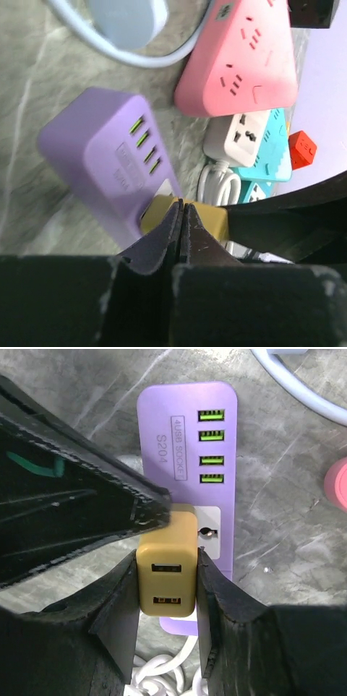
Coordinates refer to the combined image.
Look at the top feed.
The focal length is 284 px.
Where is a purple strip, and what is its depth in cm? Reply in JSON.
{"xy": [104, 159], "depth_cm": 12.9}
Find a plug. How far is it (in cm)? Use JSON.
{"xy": [207, 219], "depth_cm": 16.0}
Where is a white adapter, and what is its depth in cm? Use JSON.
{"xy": [244, 133], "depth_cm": 28.2}
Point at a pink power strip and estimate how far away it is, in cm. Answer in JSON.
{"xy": [241, 57], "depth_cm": 21.2}
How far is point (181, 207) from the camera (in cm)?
13.7
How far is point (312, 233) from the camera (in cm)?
14.8
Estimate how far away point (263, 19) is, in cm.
22.2
